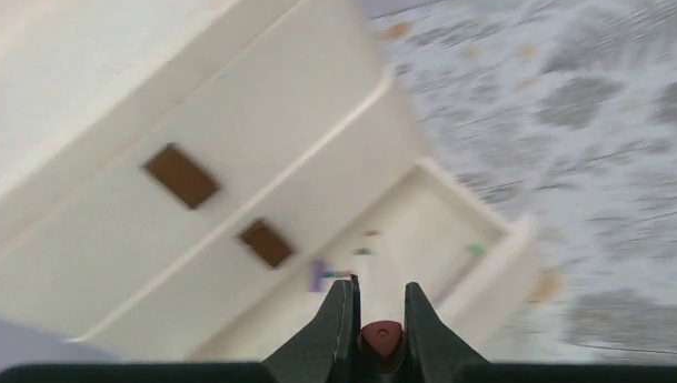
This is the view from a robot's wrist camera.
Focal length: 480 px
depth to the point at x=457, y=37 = 0.519 meters
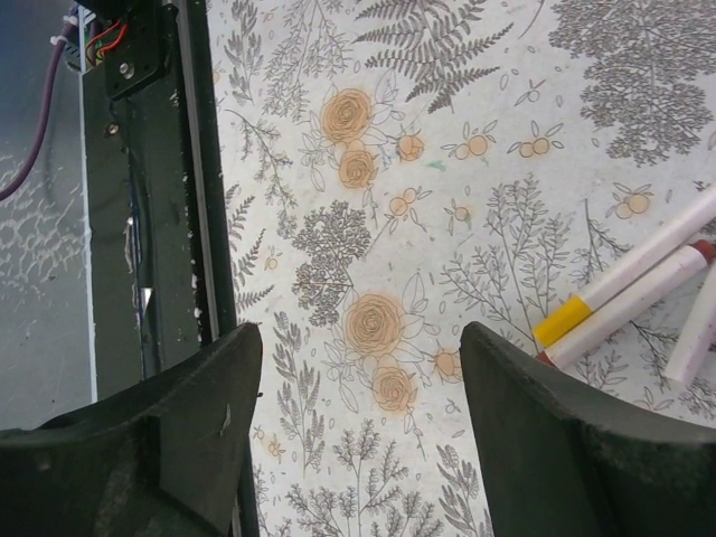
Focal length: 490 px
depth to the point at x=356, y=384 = 0.308 meters
